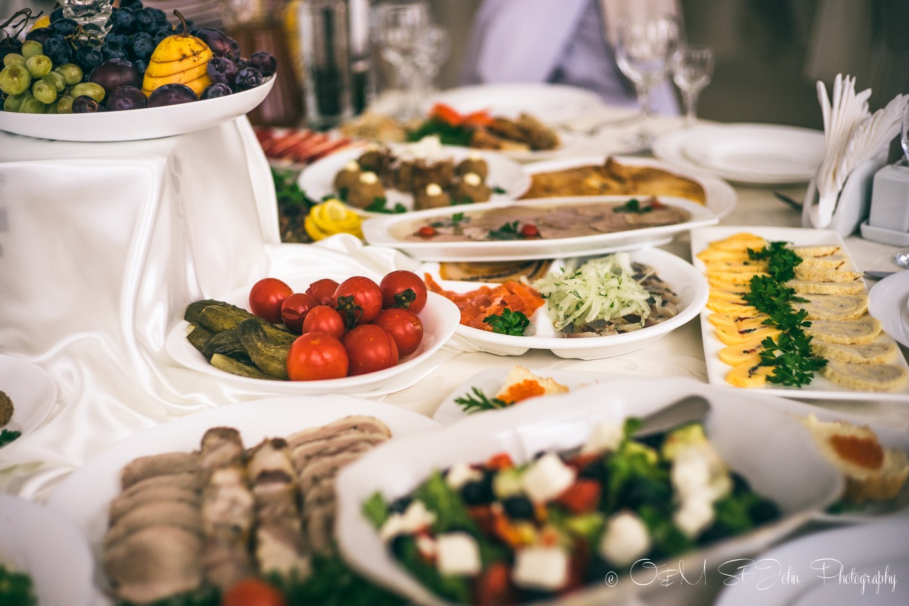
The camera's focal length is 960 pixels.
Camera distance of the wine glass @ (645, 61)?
1296 millimetres.
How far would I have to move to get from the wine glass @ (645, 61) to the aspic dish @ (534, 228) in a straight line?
462 millimetres.
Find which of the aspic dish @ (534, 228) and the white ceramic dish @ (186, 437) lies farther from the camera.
The aspic dish.
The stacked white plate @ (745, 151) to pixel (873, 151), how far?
306 millimetres.
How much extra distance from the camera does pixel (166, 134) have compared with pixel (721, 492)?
212 millimetres.
